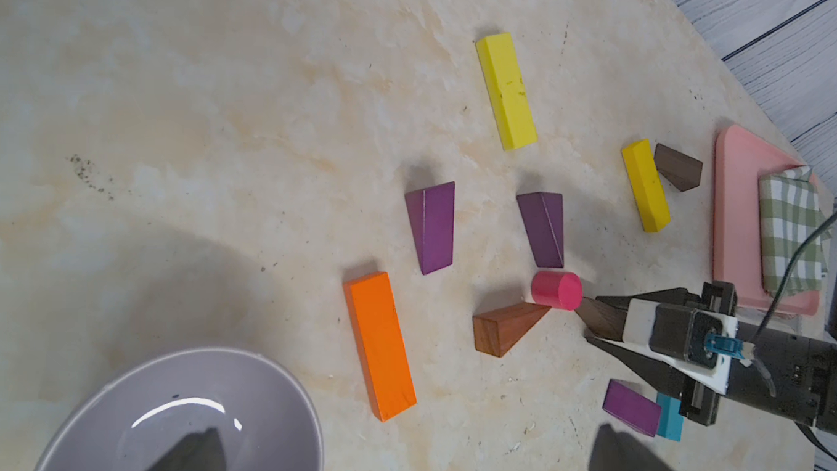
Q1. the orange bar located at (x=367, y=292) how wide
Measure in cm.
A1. 3.2 centimetres

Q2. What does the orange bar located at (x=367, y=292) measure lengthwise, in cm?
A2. 9.0 centimetres

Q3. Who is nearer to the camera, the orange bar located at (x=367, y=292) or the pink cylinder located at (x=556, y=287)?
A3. the orange bar

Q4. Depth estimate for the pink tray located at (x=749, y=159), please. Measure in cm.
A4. 57.1 centimetres

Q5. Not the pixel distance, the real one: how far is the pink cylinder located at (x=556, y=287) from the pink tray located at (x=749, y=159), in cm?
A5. 44.1 centimetres

